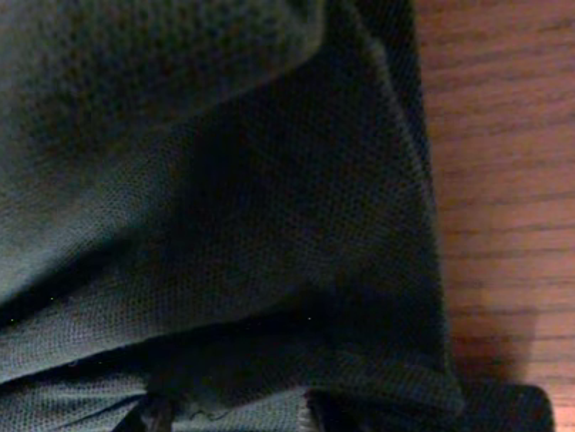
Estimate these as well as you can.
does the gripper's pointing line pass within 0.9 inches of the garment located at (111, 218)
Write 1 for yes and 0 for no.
0

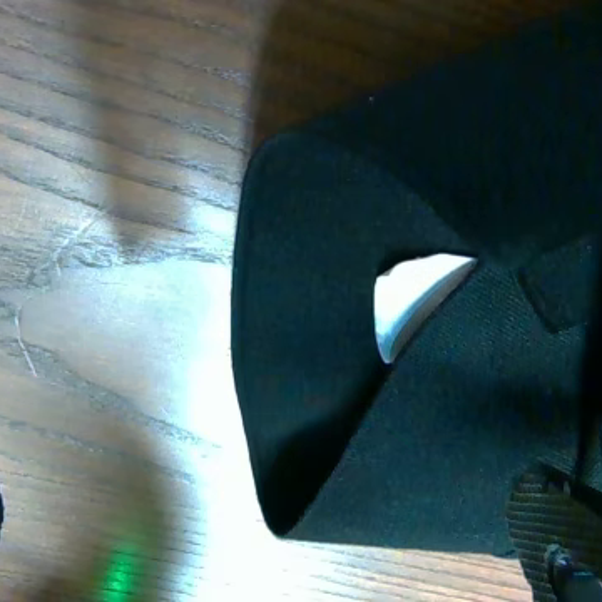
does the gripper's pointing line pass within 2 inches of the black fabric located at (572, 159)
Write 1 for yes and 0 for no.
0

